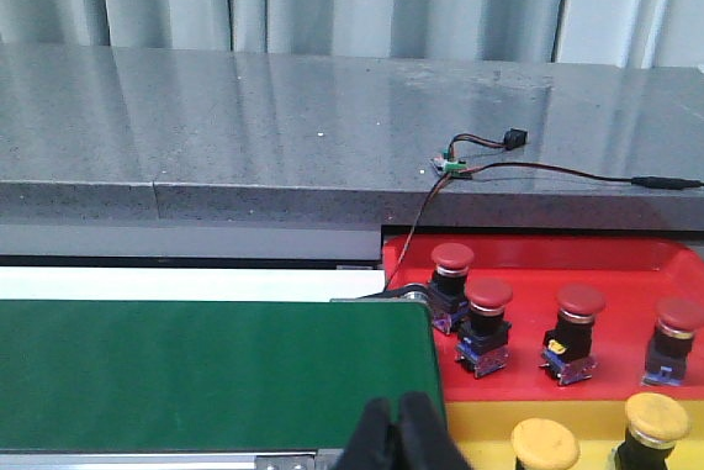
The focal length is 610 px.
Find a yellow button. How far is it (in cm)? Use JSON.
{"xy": [546, 447], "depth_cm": 34.0}
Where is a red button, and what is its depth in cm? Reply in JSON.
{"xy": [681, 313], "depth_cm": 45.2}
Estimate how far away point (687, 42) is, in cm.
115.1
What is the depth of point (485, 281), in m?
0.49
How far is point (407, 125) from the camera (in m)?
0.78
